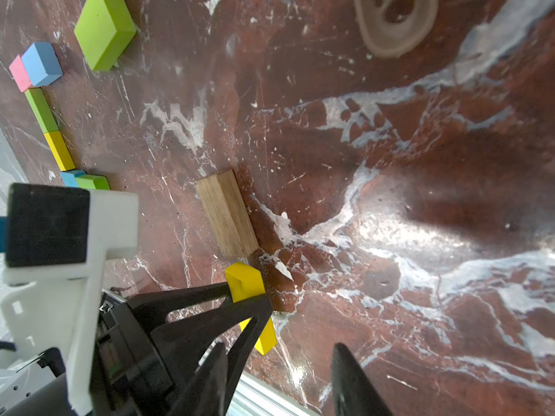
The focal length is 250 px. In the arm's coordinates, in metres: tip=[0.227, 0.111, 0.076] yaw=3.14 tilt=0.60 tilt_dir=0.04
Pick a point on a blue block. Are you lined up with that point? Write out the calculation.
Blue block: pixel (38, 58)
Spot straight below the gripper: (350, 251)
Offset right in the image ≈ -0.340 m
Offset up in the image ≈ 0.097 m
Image right, in the arm's axes = (cos(yaw), sin(yaw)) = (cos(3.14), sin(3.14)) = (-1.000, 0.002)
Image up, in the arm's axes = (-sin(yaw), cos(yaw)) = (-0.002, -1.000)
Move = offset right · image right + offset up · image up = -0.340 · (-1.000, 0.002) + 0.097 · (-0.002, -1.000) = (0.340, -0.098) m
New position = tip + move = (0.227, 0.111) + (0.340, -0.098) = (0.567, 0.013) m
Length of the move = √(0.340² + (-0.098)²) = 0.354 m
Lined up (within 0.02 m)? 0.354 ≥ 0.02, so no
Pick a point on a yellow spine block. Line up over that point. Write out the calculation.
Yellow spine block: pixel (245, 281)
Spot straight below the gripper: (350, 251)
Offset right in the image ≈ -0.065 m
Offset up in the image ≈ -0.039 m
Image right, in the arm's axes = (cos(yaw), sin(yaw)) = (cos(3.14), sin(3.14)) = (-1.000, 0.002)
Image up, in the arm's axes = (-sin(yaw), cos(yaw)) = (-0.002, -1.000)
Move = offset right · image right + offset up · image up = -0.065 · (-1.000, 0.002) + (-0.039) · (-0.002, -1.000) = (0.065, 0.039) m
New position = tip + move = (0.227, 0.111) + (0.065, 0.039) = (0.292, 0.150) m
Length of the move = √(0.065² + 0.039²) = 0.076 m
Lined up before moving (within 0.02 m)? 0.076 ≥ 0.02, so no
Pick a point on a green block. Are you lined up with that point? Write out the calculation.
Green block: pixel (106, 30)
Spot straight below the gripper: (350, 251)
Offset right in the image ≈ -0.189 m
Offset up in the image ≈ 0.111 m
Image right, in the arm's axes = (cos(yaw), sin(yaw)) = (cos(3.14), sin(3.14)) = (-1.000, 0.002)
Image up, in the arm's axes = (-sin(yaw), cos(yaw)) = (-0.002, -1.000)
Move = offset right · image right + offset up · image up = -0.189 · (-1.000, 0.002) + 0.111 · (-0.002, -1.000) = (0.189, -0.111) m
New position = tip + move = (0.227, 0.111) + (0.189, -0.111) = (0.416, 0.000) m
Length of the move = √(0.189² + (-0.111)²) = 0.219 m
Lined up (within 0.02 m)? 0.219 ≥ 0.02, so no
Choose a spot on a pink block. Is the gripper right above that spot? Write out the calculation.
Pink block: pixel (16, 67)
Spot straight below the gripper: (350, 251)
Offset right in the image ≈ -0.430 m
Offset up in the image ≈ 0.089 m
Image right, in the arm's axes = (cos(yaw), sin(yaw)) = (cos(3.14), sin(3.14)) = (-1.000, 0.002)
Image up, in the arm's axes = (-sin(yaw), cos(yaw)) = (-0.002, -1.000)
Move = offset right · image right + offset up · image up = -0.430 · (-1.000, 0.002) + 0.089 · (-0.002, -1.000) = (0.430, -0.090) m
New position = tip + move = (0.227, 0.111) + (0.430, -0.090) = (0.657, 0.021) m
Length of the move = √(0.430² + (-0.090)²) = 0.439 m
Lined up (within 0.02 m)? 0.439 ≥ 0.02, so no
